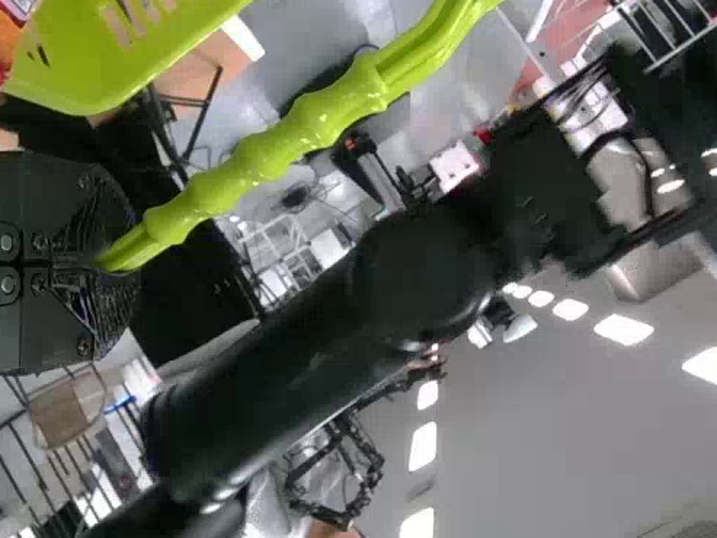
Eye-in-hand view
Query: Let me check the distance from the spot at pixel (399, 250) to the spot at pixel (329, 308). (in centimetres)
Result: Estimated: 4.9 centimetres.
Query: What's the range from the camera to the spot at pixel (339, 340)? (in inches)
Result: That's 12.1 inches.
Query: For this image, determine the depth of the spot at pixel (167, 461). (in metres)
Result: 0.326 metres, roughly.
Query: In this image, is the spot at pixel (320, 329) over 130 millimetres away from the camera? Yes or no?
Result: yes
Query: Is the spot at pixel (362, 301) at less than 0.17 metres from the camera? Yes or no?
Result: no
